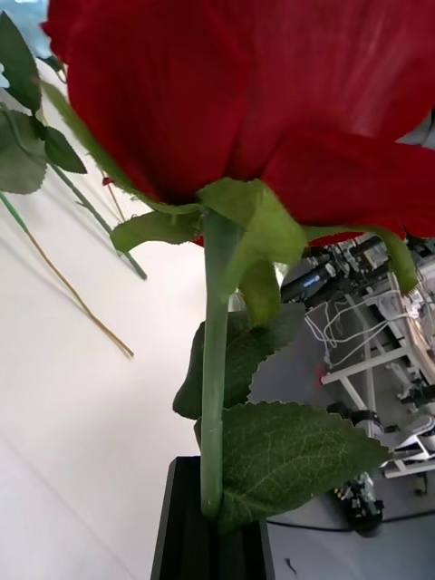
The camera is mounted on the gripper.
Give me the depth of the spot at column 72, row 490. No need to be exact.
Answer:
roughly 0.26m
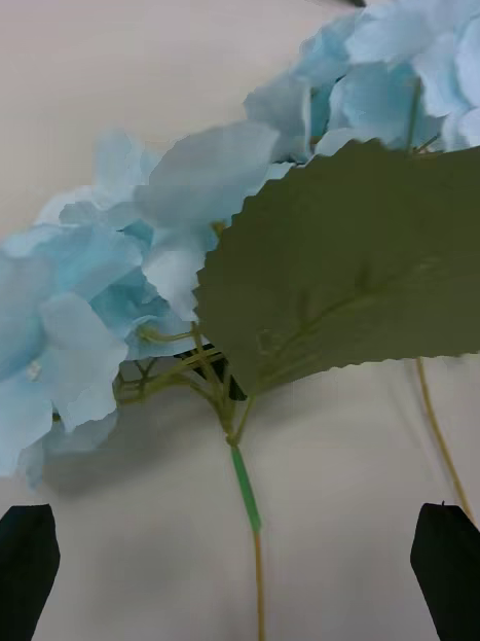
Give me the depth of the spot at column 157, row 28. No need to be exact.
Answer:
roughly 0.23m
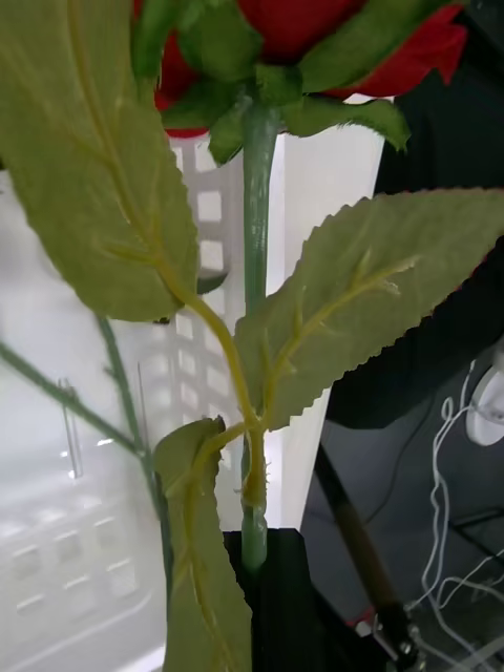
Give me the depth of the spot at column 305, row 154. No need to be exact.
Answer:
roughly 0.32m
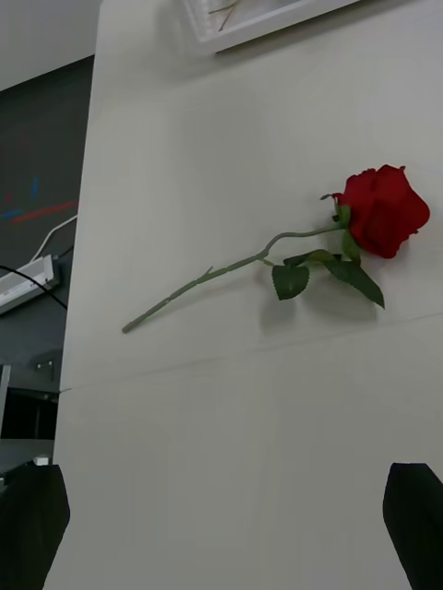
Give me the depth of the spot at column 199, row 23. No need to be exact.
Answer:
roughly 0.58m
